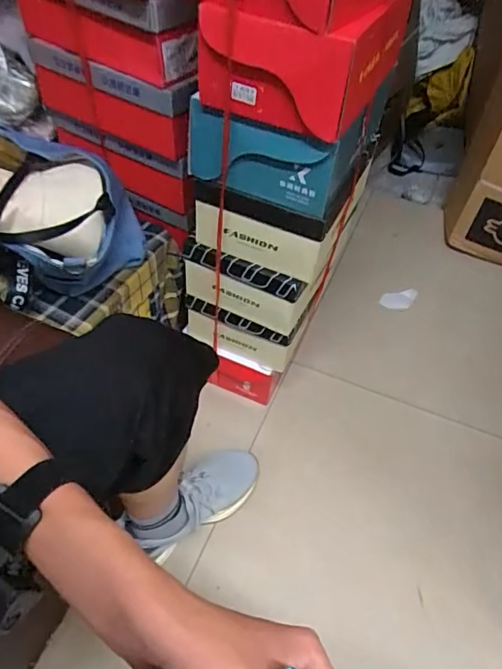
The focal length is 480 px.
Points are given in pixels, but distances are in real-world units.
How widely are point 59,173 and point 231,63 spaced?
0.289 metres

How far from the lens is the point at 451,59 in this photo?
1.642 meters

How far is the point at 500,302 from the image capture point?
1.271 metres

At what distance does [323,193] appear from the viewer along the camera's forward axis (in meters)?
0.652

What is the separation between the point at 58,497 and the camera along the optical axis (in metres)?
0.291

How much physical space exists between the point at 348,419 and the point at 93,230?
63.1 cm

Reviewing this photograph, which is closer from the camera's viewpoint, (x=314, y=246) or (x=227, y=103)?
(x=227, y=103)

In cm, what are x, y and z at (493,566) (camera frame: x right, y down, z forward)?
(42.4, 40.6, 83.1)

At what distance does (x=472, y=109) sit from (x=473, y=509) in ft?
4.455

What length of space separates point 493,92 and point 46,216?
55.87 inches

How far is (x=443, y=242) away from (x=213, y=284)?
32.82 inches

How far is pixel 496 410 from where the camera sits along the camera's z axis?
1077 mm

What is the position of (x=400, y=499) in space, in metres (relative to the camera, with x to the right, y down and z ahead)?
(0.283, 0.313, 0.904)

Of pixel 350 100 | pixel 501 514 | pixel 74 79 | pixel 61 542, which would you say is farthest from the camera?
pixel 501 514

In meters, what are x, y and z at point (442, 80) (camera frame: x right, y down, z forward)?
(0.661, -0.877, 1.669)

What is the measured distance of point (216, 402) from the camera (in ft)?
3.367

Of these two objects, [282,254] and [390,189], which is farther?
[390,189]

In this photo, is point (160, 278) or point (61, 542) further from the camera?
point (160, 278)

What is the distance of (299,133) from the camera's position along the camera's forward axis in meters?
0.601

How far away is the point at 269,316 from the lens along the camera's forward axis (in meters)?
0.839

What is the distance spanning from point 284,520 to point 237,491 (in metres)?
0.105

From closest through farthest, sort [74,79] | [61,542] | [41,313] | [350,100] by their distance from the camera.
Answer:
1. [61,542]
2. [350,100]
3. [41,313]
4. [74,79]

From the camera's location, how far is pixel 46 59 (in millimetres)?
843
